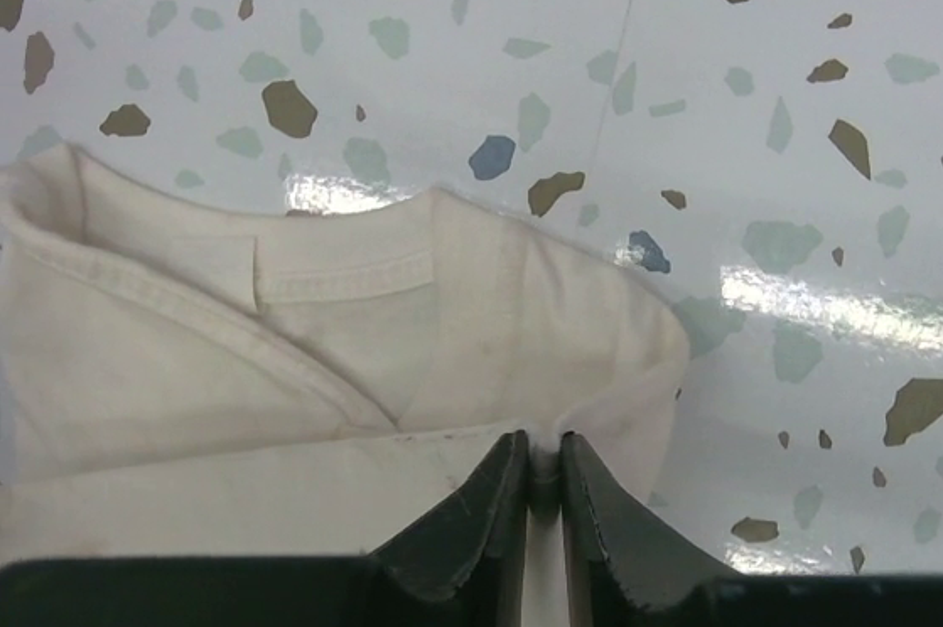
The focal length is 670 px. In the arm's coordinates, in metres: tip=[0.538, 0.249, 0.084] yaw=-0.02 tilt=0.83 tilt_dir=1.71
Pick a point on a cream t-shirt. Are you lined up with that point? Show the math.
Cream t-shirt: pixel (240, 385)
Spot straight below the gripper: (542, 449)
Error right in the image ≈ -0.114 m
Error up in the image ≈ 0.008 m
Image right, in the arm's axes = (cos(yaw), sin(yaw)) = (cos(-0.02), sin(-0.02)) = (1.000, -0.020)
Image up, in the arm's axes = (-sin(yaw), cos(yaw)) = (0.020, 1.000)
Move = error right × image right + error up × image up = -0.114 × (1.000, -0.020) + 0.008 × (0.020, 1.000) = (-0.114, 0.010) m
New position = tip + move = (0.538, 0.249) + (-0.114, 0.010) = (0.424, 0.259) m
Length of the move = √((-0.114)² + 0.010²) = 0.114 m
Lined up (within 0.02 m)? 0.114 ≥ 0.02, so no
